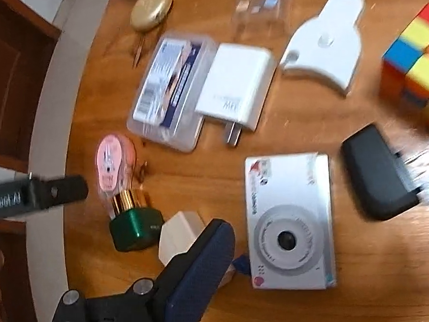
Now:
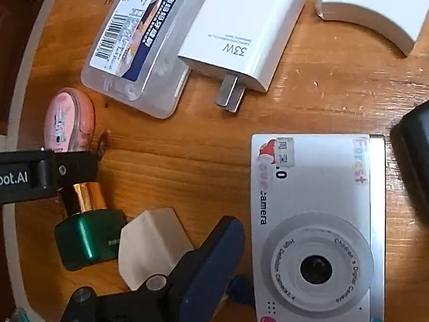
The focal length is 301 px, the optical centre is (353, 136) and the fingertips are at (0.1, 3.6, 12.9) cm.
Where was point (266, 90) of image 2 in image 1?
[255, 129]
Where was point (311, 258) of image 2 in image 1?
[283, 233]
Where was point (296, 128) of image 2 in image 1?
[274, 152]
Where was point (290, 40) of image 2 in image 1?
[268, 93]
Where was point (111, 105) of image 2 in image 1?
[148, 144]
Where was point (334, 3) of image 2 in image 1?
[292, 67]
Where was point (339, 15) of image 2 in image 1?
[298, 74]
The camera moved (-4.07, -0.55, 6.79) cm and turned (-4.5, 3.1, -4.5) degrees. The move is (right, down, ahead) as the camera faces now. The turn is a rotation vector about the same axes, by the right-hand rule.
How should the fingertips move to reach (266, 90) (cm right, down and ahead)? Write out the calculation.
Same point in image 1: (255, 129)
Lens distortion: too large to triangulate
Depth by eye ≈ 13.5 cm
Right of the camera ≈ -4.0 cm
Down from the camera ≈ -2.2 cm
From the fingertips = (right, down, depth) - fingertips = (-4.0, -2.2, 13.5) - (0.1, 3.6, 12.9) = (-4.1, -5.8, 0.6) cm
Is that point where the fingertips would close? no
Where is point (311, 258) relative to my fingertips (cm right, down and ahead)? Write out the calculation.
Same point in image 1: (283, 233)
Lens distortion: small
With the camera's turn undone = (283, 233) rotated by (4.5, -3.1, 4.5) degrees = (261, 202)
Parallax in y = 202 - 258 = -56 px
Pixels from centre = 202 - 136 = 66 px
Depth = (focal length * move down - pixels from centre * move ahead) / parallax = (301 * (-0.55) - 66 * 6.79) / (-56) = (-165.55 - 448.14) / (-56) = -613.69 / (-56) = 11.0 cm
Right of the camera ≈ -1.6 cm
Down from the camera ≈ 4.8 cm
From the fingertips = (right, down, depth) - fingertips = (-1.6, 4.8, 11.0) - (0.1, 3.6, 12.9) = (-1.7, 1.2, -1.9) cm
Is that point where the fingertips would close? yes
